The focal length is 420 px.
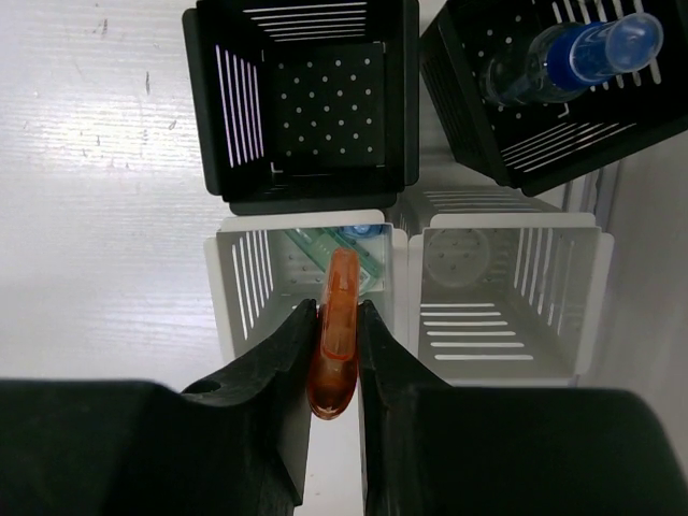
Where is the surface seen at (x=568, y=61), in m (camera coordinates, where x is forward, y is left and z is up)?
(0.154, -0.079, 0.071)

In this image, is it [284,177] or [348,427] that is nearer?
[284,177]

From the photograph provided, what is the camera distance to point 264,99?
0.26 meters

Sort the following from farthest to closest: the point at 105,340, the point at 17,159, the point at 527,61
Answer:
1. the point at 105,340
2. the point at 17,159
3. the point at 527,61

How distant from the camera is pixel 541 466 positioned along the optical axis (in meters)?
0.03

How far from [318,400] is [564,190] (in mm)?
245

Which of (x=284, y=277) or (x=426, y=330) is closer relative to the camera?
(x=426, y=330)

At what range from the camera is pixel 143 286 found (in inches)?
11.78

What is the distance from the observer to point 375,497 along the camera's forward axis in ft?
0.23

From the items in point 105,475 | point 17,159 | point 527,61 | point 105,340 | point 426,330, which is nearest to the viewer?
point 105,475

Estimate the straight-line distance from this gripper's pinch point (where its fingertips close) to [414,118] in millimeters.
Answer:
78

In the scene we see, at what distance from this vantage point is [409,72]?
155 mm

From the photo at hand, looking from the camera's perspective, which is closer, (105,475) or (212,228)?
(105,475)

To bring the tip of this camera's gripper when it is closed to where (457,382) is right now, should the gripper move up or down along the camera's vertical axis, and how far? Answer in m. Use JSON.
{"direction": "down", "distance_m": 0.040}

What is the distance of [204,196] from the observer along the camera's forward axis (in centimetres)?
27.9

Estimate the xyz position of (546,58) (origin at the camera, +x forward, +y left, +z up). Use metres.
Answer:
(0.169, -0.078, 0.079)

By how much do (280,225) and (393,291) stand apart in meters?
0.06

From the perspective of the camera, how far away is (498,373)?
20.1cm

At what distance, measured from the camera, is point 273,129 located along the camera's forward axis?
263mm

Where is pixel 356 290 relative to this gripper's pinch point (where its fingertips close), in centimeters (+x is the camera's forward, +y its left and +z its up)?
(-0.9, -0.7, 0.7)

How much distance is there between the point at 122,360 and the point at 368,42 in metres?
0.28

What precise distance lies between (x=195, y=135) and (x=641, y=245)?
12.46 inches

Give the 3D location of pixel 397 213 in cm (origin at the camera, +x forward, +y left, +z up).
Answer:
(19.8, -2.0, 1.9)

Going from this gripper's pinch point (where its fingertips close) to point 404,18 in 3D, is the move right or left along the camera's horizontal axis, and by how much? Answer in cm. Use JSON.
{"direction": "right", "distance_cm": 2.4}

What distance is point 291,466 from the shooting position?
0.09 meters

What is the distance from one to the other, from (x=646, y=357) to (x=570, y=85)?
0.828 feet

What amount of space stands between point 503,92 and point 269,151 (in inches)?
5.53
